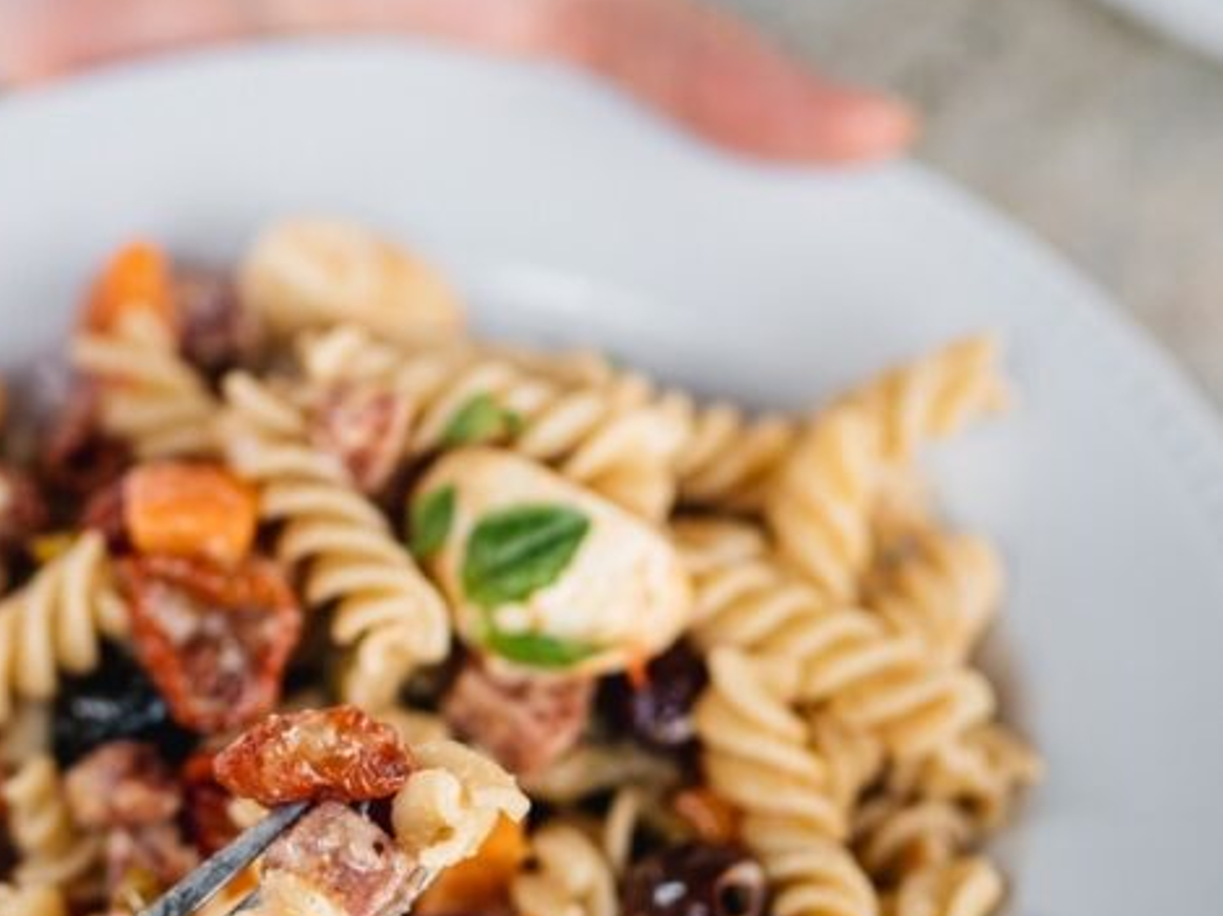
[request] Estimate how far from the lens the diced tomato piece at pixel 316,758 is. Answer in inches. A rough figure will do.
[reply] about 20 inches
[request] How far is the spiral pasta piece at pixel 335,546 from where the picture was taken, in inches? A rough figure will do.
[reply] about 23 inches
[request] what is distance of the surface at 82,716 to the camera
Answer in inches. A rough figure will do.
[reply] about 23 inches
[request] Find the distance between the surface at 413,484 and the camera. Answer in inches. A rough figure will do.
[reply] about 23 inches
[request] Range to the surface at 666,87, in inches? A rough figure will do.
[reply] about 26 inches
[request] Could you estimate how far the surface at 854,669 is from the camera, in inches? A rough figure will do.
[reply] about 22 inches
